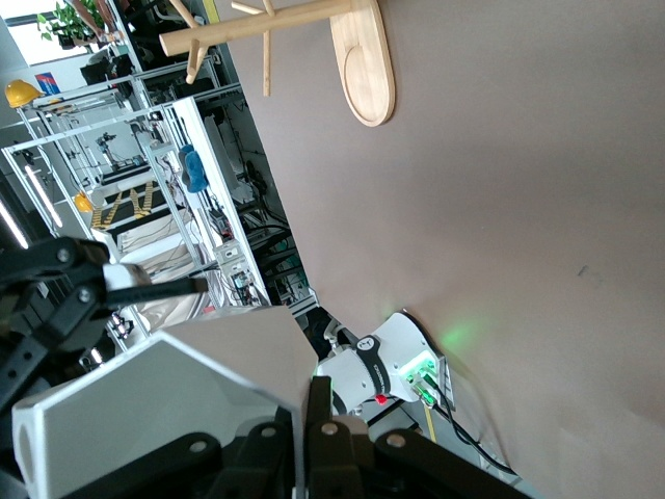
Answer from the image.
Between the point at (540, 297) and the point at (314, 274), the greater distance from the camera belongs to the point at (314, 274).
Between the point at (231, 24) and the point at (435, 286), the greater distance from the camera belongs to the point at (435, 286).
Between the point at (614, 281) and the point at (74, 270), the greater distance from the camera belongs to the point at (614, 281).
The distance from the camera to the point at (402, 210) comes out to 747 mm.
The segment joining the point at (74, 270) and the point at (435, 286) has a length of 634 mm.
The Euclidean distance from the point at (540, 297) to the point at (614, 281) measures 111 mm.
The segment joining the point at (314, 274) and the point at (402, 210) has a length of 749 mm.
